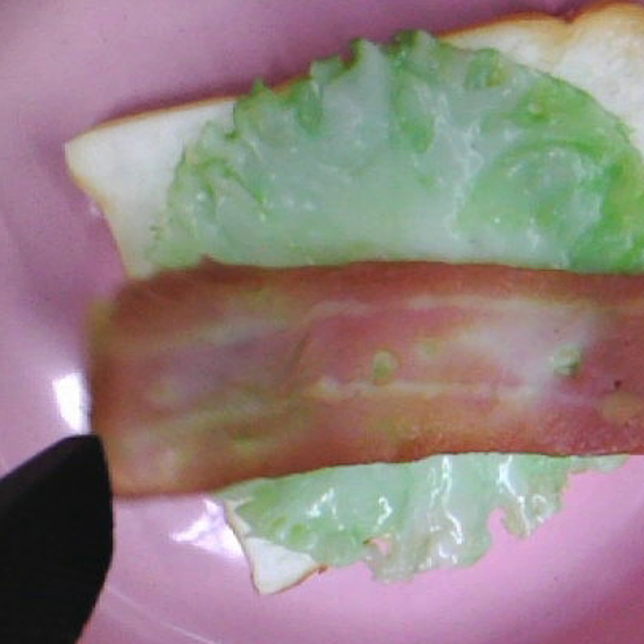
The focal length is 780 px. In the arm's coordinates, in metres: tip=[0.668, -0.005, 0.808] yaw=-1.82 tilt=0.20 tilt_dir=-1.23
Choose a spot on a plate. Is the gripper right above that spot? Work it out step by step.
Plate: pixel (61, 34)
Going straight down, the gripper lands at: (358, 382)
Offset right in the picture ≈ -0.057 m
Offset up in the picture ≈ 0.068 m
Picture right, in the arm's axes = (cos(yaw), sin(yaw)) = (cos(-1.82), sin(-1.82)) = (-0.247, -0.969)
Picture up, in the arm's axes = (-sin(yaw), cos(yaw)) = (0.969, -0.247)
Move = offset right * picture right + offset up * picture up = -0.057 * (-0.247, -0.969) + 0.068 * (0.969, -0.247) = (0.080, 0.038) m
Goal = tip + move = (0.668, -0.005) + (0.080, 0.038) = (0.748, 0.033) m
Length of the move = sqrt(0.080^2 + 0.038^2) = 0.089 m
Lined up (within 0.02 m)? 0.089 >= 0.02, so no
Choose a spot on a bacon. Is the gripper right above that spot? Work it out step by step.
Bacon: pixel (237, 371)
Going straight down, the gripper lands at: (358, 382)
Offset right in the picture ≈ -0.025 m
Offset up in the picture ≈ 0.004 m
Picture right, in the arm's axes = (cos(yaw), sin(yaw)) = (cos(-1.82), sin(-1.82)) = (-0.247, -0.969)
Picture up, in the arm's axes = (-sin(yaw), cos(yaw)) = (0.969, -0.247)
Move = offset right * picture right + offset up * picture up = -0.025 * (-0.247, -0.969) + 0.004 * (0.969, -0.247) = (0.010, 0.023) m
Goal = tip + move = (0.668, -0.005) + (0.010, 0.023) = (0.678, 0.018) m
Length of the move = sqrt(0.010^2 + 0.023^2) = 0.025 m
Lined up (within 0.02 m)? 0.025 >= 0.02, so no
